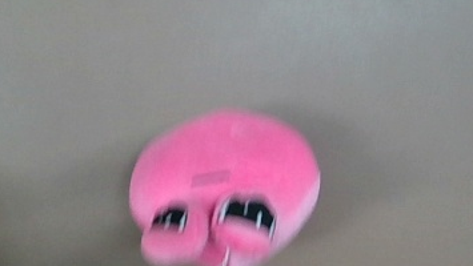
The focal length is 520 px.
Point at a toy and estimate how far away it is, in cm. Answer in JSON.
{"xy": [224, 184], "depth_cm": 45.4}
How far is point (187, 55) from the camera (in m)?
0.58
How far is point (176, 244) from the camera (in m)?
0.40
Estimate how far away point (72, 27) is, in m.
0.57
